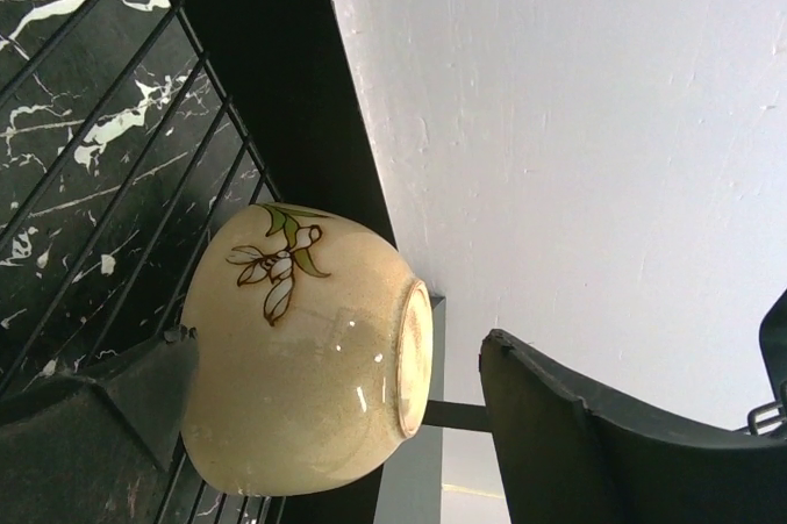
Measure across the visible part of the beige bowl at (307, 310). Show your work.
Actual size ≈ 8.9 cm
Edges: (307, 209), (307, 493)
Apparent size = 493 - 209 = 284 px
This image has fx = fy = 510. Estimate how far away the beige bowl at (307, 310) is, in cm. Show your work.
Distance = focal length × actual size / apparent size = 510 × 8.9 / 284 = 16.0 cm
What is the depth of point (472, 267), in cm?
50.7
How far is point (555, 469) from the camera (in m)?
0.093
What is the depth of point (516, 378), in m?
0.114
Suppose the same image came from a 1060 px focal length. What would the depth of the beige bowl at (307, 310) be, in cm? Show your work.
Distance = focal length × actual size / apparent size = 1060 × 8.9 / 284 = 33.2 cm
